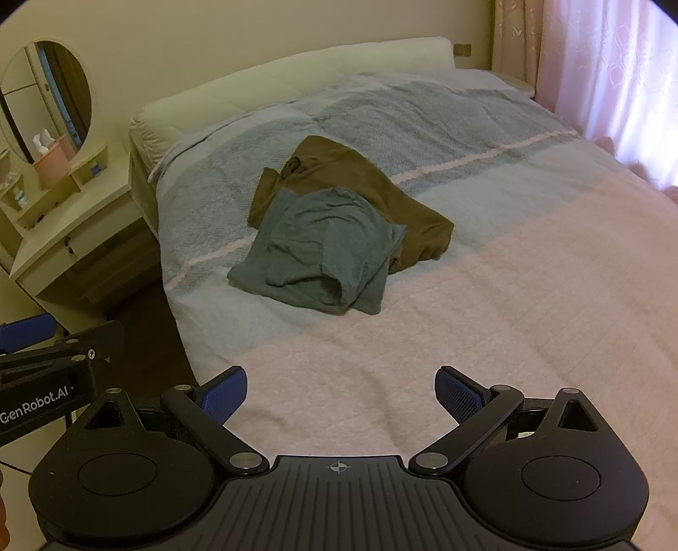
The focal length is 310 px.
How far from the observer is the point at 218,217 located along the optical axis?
0.680m

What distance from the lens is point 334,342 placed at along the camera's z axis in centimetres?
51.4

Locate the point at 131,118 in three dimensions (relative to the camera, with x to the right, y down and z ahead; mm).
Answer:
(-747, -623, 853)

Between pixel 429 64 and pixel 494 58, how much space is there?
796 millimetres

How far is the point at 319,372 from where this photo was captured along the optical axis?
483 millimetres

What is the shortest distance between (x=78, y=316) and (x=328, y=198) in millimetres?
1213

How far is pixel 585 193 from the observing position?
0.697 meters

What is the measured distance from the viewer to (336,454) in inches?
15.82

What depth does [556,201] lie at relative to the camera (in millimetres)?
683

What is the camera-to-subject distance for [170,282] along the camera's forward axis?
63.7 centimetres

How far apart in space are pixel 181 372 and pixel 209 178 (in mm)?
760

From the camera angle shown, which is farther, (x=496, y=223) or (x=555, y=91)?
(x=555, y=91)

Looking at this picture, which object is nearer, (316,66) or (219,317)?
(219,317)

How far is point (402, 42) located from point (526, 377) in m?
1.515

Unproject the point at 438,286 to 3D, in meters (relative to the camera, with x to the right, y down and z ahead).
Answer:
(0.191, -0.004, 0.563)

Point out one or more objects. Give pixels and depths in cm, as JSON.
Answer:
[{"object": "rumpled grey-green garment", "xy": [321, 250], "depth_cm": 56.2}, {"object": "crumpled brown garment", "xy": [364, 186], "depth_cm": 70.3}]

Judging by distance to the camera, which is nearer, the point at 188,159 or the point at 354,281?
the point at 354,281

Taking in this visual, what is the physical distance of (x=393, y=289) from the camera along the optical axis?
1.855 feet
